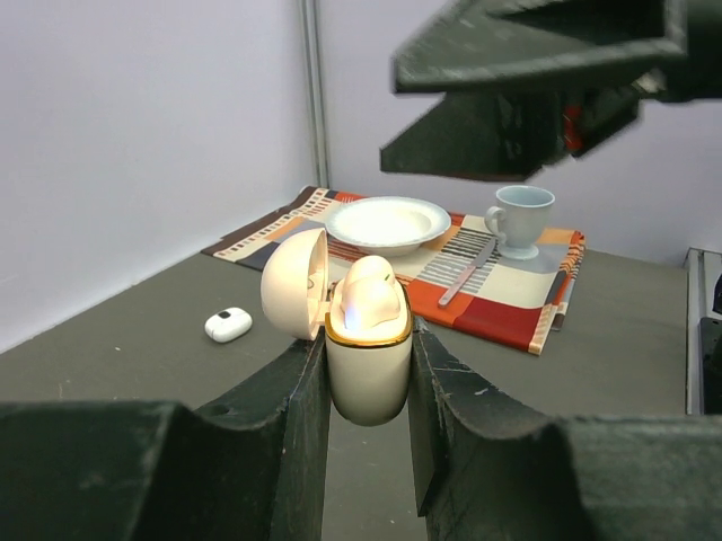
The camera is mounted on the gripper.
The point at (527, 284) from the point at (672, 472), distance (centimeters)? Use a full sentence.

The vector from the point at (527, 284) to the point at (672, 472) has a length of 62.6 cm.

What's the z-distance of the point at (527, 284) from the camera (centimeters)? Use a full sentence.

The camera sees the point at (527, 284) at a depth of 62.1 cm.

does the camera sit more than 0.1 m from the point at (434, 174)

yes

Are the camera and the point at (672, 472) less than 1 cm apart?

no

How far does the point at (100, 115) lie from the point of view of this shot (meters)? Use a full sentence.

The estimated depth of the point at (100, 115) from the camera is 0.593 m.

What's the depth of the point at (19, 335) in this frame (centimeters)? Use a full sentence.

In camera coordinates, the point at (19, 335) has a depth of 56.6 cm.

